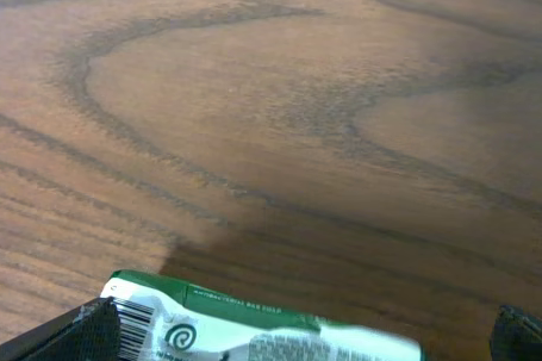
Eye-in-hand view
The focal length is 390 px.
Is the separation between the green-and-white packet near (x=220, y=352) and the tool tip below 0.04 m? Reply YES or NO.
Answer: YES
